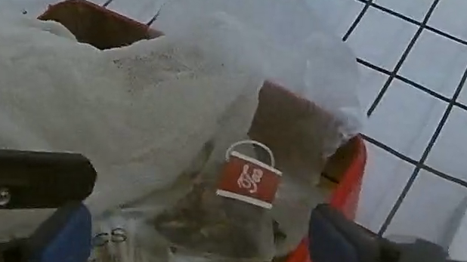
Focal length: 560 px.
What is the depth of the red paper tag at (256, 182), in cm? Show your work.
True size ≈ 2.1 cm
Edges: (222, 171), (276, 189)
Size in the image = √((276 − 222)² + (189 − 171)²) = 57 px
Distance = focal length × true size ÷ size in the image = 560 × 2.1 ÷ 57 = 20.6 cm
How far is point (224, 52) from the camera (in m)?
0.230
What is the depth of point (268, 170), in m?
0.205
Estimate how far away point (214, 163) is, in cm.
21.7
